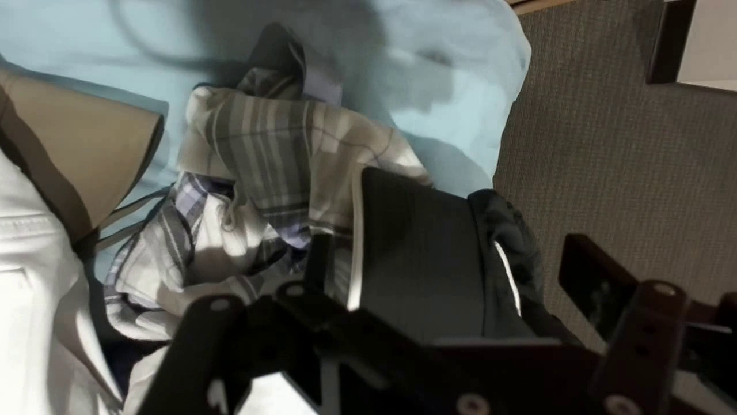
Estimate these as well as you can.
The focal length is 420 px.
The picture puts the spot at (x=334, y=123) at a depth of 23.8 cm.
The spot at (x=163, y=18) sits 27.1 cm from the camera.
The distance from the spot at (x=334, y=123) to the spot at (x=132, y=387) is 17.3 cm.
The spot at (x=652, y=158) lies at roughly 146.9 cm from the camera.
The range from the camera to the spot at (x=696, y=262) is 166.3 cm.
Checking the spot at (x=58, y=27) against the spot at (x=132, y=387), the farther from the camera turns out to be the spot at (x=58, y=27).
